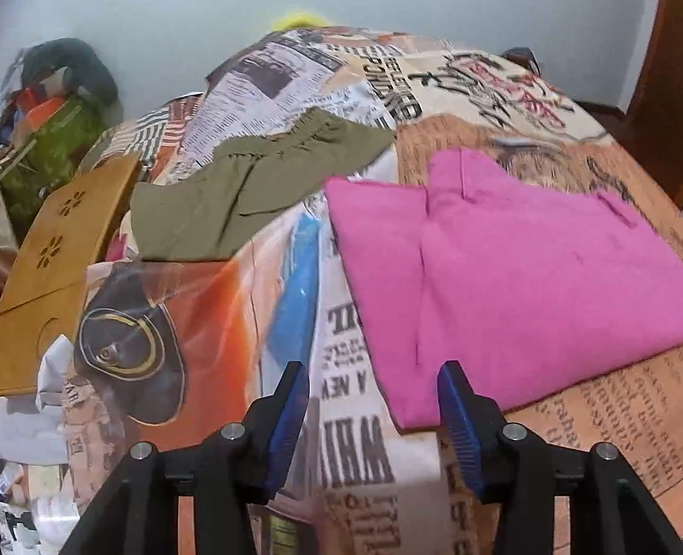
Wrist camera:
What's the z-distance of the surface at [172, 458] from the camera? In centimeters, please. approx. 6.8 cm
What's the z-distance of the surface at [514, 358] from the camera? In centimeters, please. approx. 12.2 cm
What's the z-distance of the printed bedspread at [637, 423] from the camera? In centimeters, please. approx. 9.1 cm
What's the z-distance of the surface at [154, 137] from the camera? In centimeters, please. approx. 70.9 cm
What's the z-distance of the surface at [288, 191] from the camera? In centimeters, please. approx. 36.5 cm
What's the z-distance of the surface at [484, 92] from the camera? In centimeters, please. approx. 43.8 cm
